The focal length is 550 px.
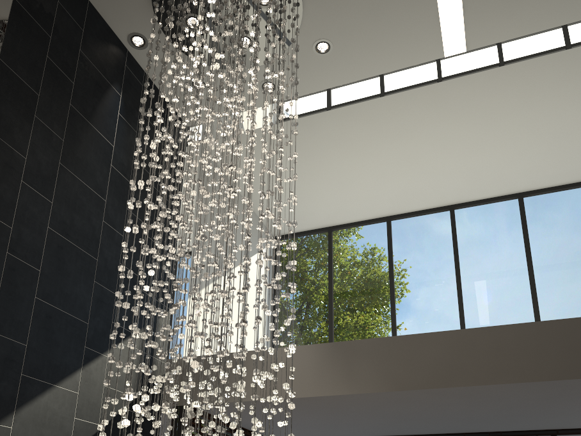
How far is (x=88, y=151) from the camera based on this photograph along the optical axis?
15.6 ft

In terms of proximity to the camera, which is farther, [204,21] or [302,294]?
[302,294]

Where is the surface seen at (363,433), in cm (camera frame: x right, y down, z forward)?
(90, 257, 633)

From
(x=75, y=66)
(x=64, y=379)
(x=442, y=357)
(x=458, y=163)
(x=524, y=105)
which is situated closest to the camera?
(x=64, y=379)

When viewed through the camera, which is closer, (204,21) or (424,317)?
(204,21)

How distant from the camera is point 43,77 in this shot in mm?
4439

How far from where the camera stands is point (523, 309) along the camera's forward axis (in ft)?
22.3

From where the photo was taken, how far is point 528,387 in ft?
14.3

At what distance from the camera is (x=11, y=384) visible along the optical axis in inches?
134

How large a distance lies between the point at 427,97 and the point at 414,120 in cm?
35

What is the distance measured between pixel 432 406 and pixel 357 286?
287 centimetres

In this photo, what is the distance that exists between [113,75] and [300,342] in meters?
4.12

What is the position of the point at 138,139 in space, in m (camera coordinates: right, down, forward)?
(-1.14, -0.57, 4.35)

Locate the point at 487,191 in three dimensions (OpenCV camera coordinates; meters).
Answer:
(2.59, -0.32, 7.59)

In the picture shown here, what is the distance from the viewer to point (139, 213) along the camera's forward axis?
5.25 metres

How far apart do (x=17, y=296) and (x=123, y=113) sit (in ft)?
7.44

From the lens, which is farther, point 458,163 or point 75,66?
point 458,163

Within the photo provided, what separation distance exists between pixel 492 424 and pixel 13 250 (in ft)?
16.3

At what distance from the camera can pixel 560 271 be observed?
6889mm

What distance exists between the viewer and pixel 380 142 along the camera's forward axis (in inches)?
267

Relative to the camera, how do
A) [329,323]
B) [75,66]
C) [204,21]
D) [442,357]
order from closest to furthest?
[442,357] < [75,66] < [204,21] < [329,323]

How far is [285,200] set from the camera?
7801 millimetres

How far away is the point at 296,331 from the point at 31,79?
4.71 m
